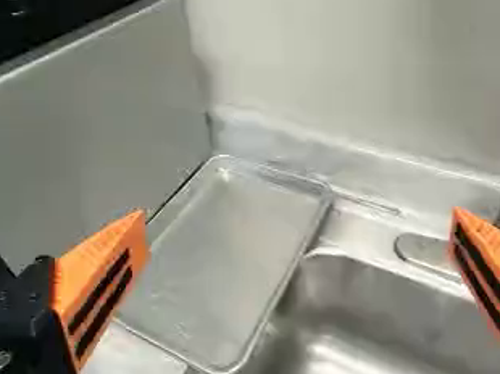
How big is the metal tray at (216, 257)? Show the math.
Real size ≈ 31.8 cm
Edge pixels: (166, 350), (266, 167)
Apparent size = √((266 − 166)² + (350 − 167)²) = 209 px
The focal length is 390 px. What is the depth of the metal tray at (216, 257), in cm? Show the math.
Depth = focal length × real size / apparent size = 390 × 31.8 / 209 = 59.3 cm
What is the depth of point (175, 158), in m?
0.604
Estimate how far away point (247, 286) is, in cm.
52.4
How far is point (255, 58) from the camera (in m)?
0.627
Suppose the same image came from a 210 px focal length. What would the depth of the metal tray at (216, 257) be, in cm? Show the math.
Depth = focal length × real size / apparent size = 210 × 31.8 / 209 = 32.0 cm
